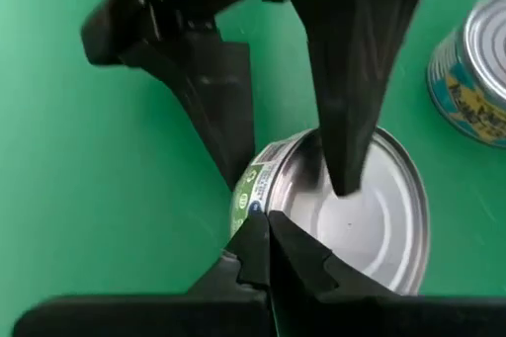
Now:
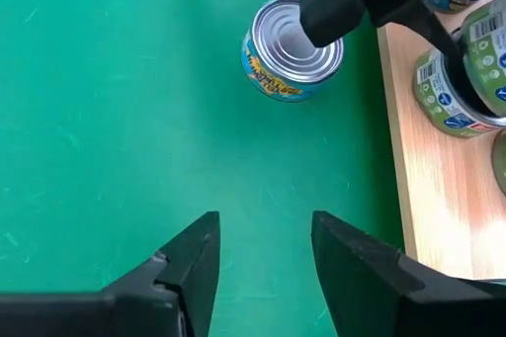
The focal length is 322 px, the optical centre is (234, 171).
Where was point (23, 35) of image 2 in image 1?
[142, 95]
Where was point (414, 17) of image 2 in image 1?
moved
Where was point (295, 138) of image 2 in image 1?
out of view
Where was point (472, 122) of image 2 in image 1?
out of view
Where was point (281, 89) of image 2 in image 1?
out of view
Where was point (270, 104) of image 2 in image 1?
[487, 155]
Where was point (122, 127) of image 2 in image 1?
hidden
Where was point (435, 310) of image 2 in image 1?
on the gripper
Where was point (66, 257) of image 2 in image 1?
out of view
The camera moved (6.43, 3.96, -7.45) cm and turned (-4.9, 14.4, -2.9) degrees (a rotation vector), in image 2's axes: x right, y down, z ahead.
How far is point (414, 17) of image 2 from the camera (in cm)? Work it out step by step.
Same point in image 1: it moved, so can't triangulate
Depth ≈ 19.9 cm
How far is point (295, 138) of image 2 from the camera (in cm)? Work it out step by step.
Same point in image 1: out of view, so can't triangulate
Depth ≈ 28.3 cm
